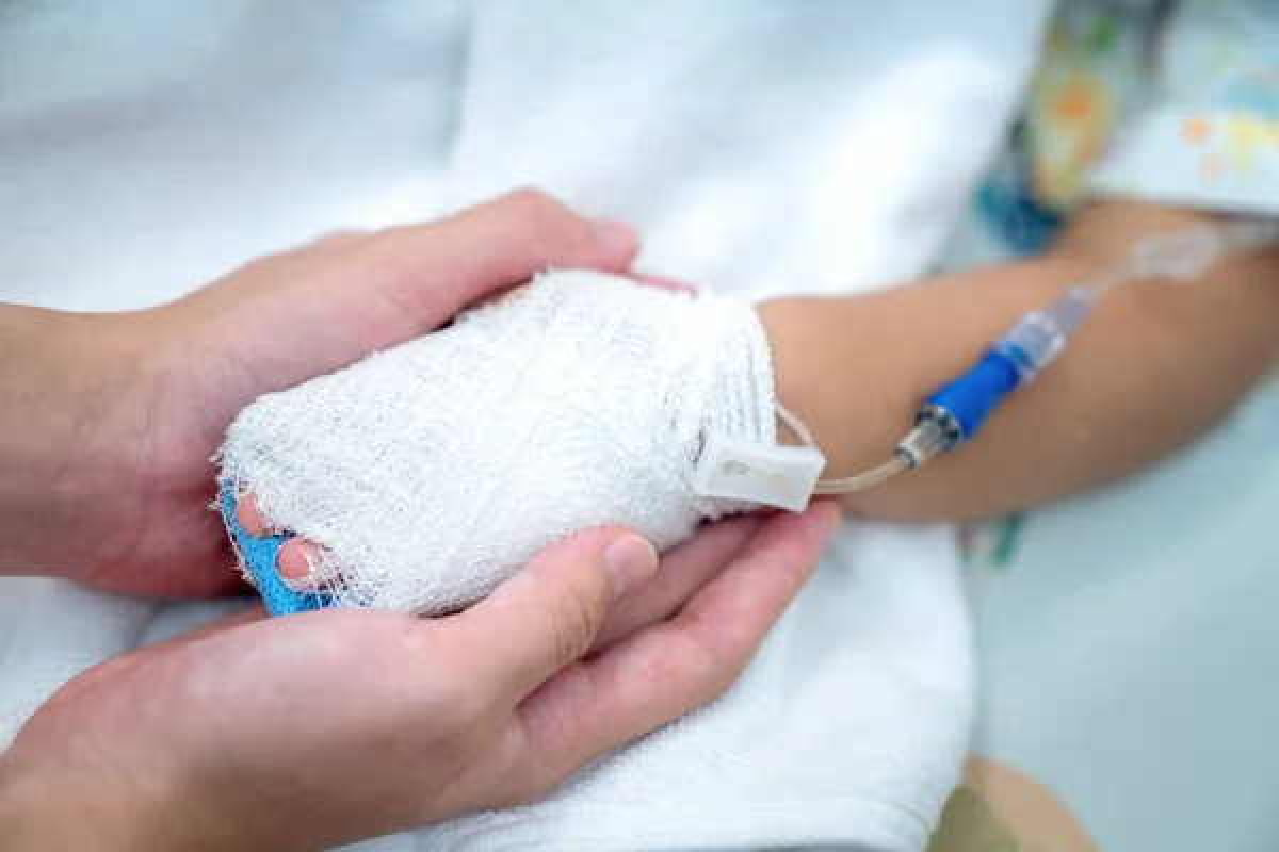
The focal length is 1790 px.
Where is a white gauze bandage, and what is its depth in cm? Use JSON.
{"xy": [506, 437], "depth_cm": 31.0}
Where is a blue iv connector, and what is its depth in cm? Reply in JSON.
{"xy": [996, 378], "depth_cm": 35.2}
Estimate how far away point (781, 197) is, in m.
0.40
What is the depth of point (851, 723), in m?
0.34
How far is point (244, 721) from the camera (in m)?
0.28
